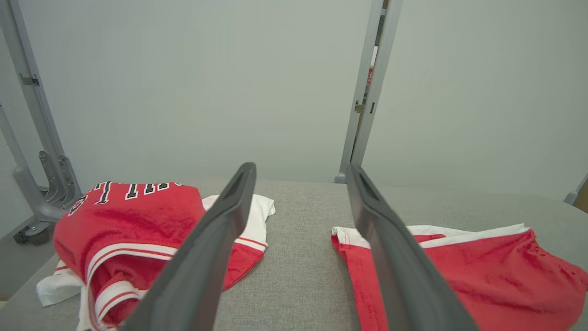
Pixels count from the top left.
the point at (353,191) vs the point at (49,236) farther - the point at (49,236)
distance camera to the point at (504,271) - 26.8 cm
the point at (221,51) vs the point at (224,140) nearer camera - the point at (221,51)
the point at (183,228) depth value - 26.4 cm
